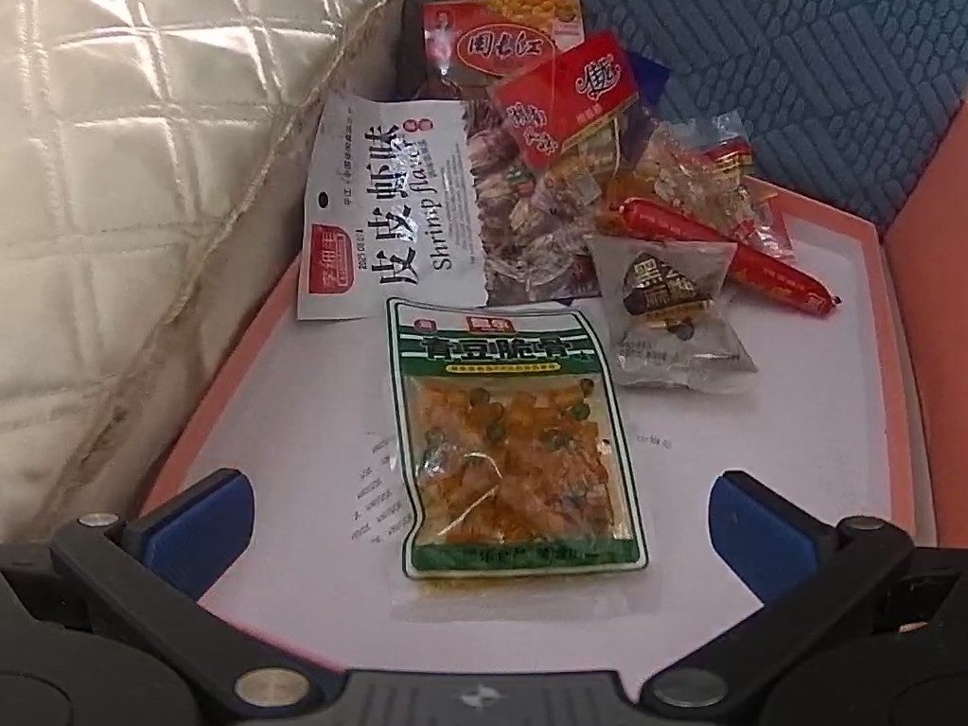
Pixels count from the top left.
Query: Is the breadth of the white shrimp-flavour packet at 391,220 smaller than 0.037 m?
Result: no
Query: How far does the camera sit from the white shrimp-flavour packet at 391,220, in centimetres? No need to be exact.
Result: 36 cm
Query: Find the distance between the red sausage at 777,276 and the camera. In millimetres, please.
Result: 382 mm
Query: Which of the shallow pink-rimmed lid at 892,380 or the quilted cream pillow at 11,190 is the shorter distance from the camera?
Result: the quilted cream pillow
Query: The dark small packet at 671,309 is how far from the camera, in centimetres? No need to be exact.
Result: 35 cm
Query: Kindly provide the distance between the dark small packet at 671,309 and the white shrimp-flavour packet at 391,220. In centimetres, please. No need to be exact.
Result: 15 cm
